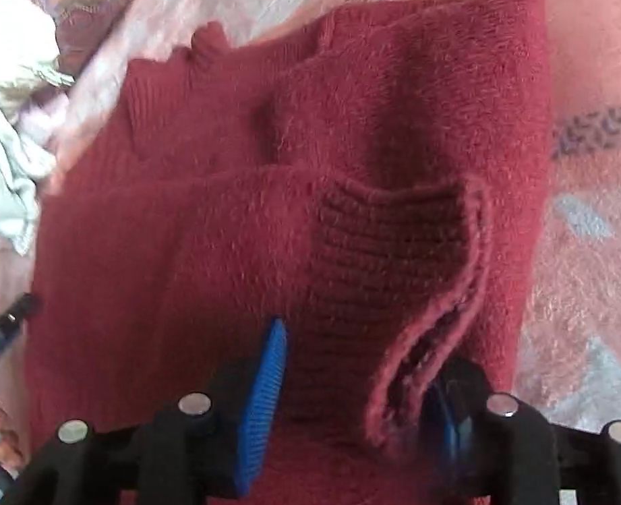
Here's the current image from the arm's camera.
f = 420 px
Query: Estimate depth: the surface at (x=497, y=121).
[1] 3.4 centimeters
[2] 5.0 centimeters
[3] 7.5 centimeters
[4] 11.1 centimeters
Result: [4] 11.1 centimeters
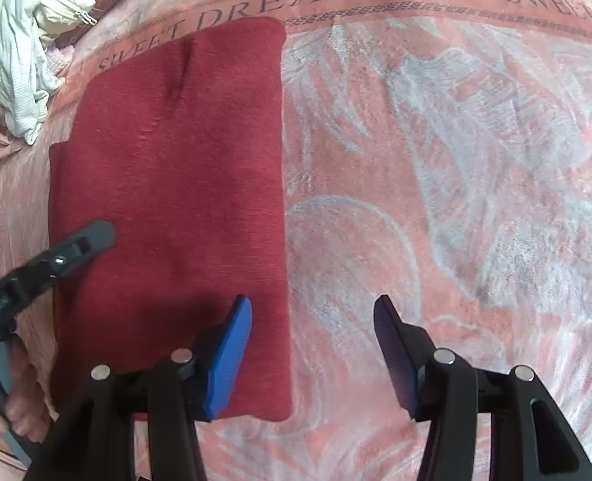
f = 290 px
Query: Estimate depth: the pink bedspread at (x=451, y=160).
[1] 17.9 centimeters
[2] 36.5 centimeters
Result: [1] 17.9 centimeters
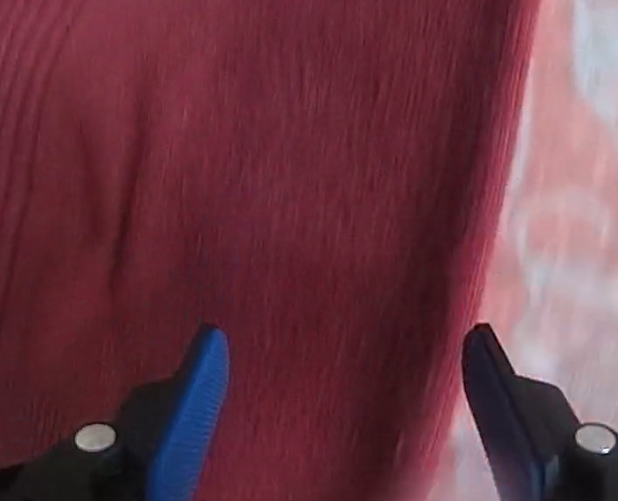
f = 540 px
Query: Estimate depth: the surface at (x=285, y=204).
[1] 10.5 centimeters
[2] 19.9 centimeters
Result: [2] 19.9 centimeters
